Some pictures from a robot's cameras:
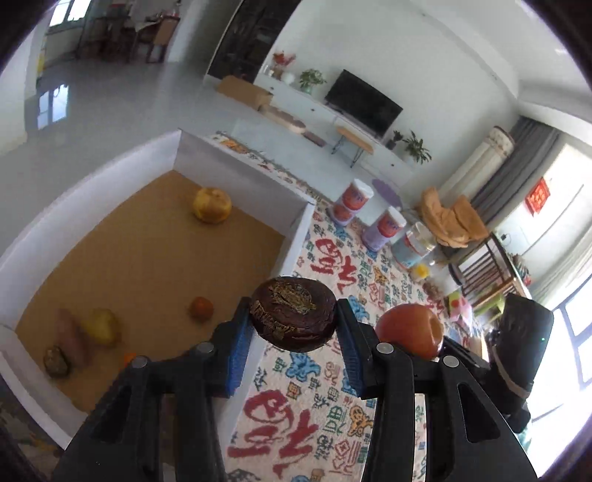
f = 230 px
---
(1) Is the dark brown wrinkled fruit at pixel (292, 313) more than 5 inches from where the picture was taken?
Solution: No.
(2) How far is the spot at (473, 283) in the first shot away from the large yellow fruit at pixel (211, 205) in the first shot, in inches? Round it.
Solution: Roughly 100 inches.
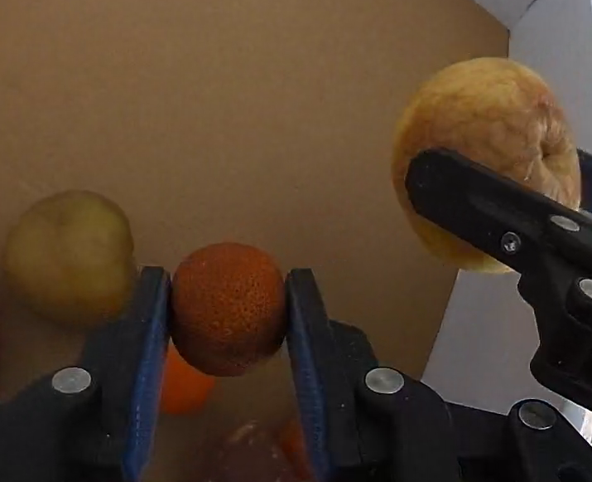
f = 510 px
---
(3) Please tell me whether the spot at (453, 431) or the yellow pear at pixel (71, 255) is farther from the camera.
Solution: The yellow pear at pixel (71, 255) lies farther out.
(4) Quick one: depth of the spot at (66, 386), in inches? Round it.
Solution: Looks like 3 inches.
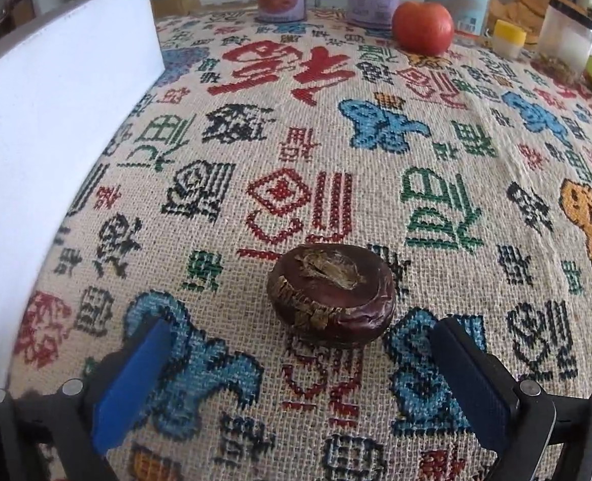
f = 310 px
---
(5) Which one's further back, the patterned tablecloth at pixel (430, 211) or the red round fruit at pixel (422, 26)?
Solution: The red round fruit, by depth.
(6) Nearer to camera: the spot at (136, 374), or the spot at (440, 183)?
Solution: Going with the spot at (136, 374).
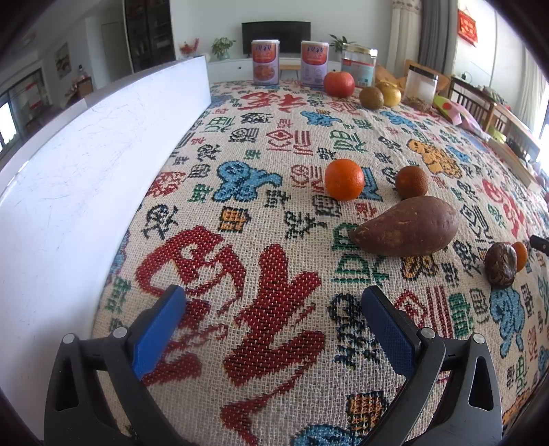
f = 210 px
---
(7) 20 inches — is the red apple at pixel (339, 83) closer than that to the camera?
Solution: Yes.
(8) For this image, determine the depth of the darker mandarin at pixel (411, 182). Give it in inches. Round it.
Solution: Approximately 6 inches.
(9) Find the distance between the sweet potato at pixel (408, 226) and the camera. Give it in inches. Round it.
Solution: It's 4 inches away.
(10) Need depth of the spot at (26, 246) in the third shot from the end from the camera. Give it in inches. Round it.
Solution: The spot at (26, 246) in the third shot from the end sits about 6 inches away.
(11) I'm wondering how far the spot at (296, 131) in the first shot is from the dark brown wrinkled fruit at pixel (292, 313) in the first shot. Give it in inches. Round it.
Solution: 104 inches
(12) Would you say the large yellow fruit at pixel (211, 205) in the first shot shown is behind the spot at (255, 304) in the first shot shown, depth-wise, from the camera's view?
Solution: Yes.
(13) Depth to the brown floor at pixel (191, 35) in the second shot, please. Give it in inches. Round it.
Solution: Estimated at 9 inches.
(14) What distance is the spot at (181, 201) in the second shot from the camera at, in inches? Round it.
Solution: Maybe 8 inches.
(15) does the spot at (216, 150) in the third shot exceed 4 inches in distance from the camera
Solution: Yes.
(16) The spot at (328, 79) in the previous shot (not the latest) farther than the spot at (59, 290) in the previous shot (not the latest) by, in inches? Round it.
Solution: Approximately 4 inches.
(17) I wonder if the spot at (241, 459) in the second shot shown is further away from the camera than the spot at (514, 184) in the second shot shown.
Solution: Yes.
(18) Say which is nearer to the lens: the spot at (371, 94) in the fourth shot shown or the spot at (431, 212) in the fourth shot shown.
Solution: Should be the spot at (431, 212) in the fourth shot shown.
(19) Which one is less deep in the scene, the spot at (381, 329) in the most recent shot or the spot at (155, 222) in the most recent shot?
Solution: Pretty sure it's the spot at (381, 329) in the most recent shot.
